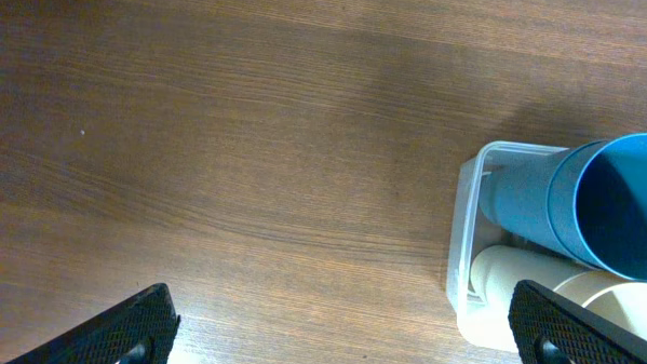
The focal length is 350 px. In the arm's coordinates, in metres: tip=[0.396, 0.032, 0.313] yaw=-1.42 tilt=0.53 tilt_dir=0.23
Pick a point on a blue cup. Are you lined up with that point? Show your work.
Blue cup: at (594, 199)
Going straight down, the gripper lands at: (357, 225)
Offset right in the picture ≈ 0.204 m
Offset up in the picture ≈ 0.033 m
Picture right, in the arm's axes = (cos(yaw), sin(yaw)) = (cos(-1.42), sin(-1.42)) = (0.150, -0.989)
Picture up, in the arm's axes = (-sin(yaw), cos(yaw)) = (0.989, 0.150)
Move = offset right × picture right + offset up × picture up = 0.204 × (0.150, -0.989) + 0.033 × (0.989, 0.150) = (0.063, -0.197) m
New position = tip + move = (0.396, 0.032) + (0.063, -0.197) = (0.459, -0.165) m
Distance to move = √(0.063² + (-0.197)²) = 0.207 m
Lined up (within 0.02 m)? 0.207 ≥ 0.02, so no
